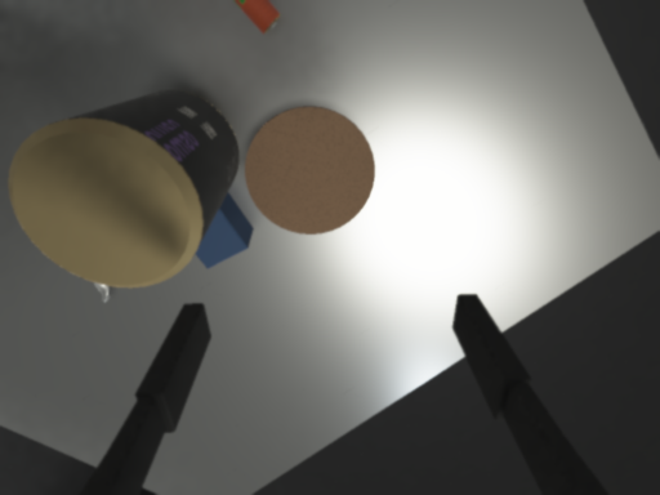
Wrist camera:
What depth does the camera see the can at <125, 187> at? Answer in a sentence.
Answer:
I'd say 144 mm.
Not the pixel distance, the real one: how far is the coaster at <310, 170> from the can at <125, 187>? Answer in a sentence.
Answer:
That's roughly 131 mm.
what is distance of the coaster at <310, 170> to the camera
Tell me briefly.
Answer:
254 mm.
